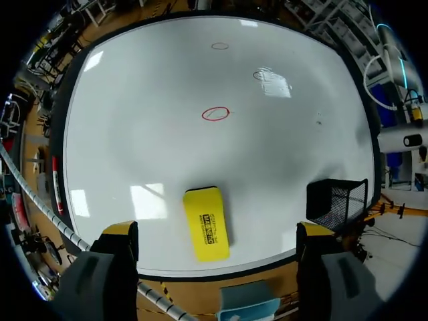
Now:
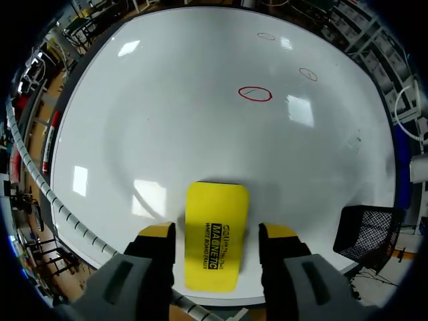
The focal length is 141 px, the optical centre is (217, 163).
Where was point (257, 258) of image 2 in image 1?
[241, 233]
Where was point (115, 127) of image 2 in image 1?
[116, 164]
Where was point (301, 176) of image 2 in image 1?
[261, 170]
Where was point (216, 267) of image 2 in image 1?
[213, 242]
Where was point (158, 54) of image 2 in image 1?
[130, 90]
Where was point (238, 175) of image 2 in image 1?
[213, 180]
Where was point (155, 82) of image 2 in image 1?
[136, 120]
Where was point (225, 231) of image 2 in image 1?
[212, 217]
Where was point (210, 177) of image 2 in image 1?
[195, 186]
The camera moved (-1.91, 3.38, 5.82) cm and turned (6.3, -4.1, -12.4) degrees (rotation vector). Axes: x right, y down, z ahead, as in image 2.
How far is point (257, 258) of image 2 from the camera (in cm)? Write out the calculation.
In image 1: (241, 233)
Lens distortion: too large to triangulate
Depth by eye ≈ 12.4 cm
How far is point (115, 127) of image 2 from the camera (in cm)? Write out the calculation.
In image 1: (116, 164)
Lens distortion: too large to triangulate
Depth by eye ≈ 13.7 cm
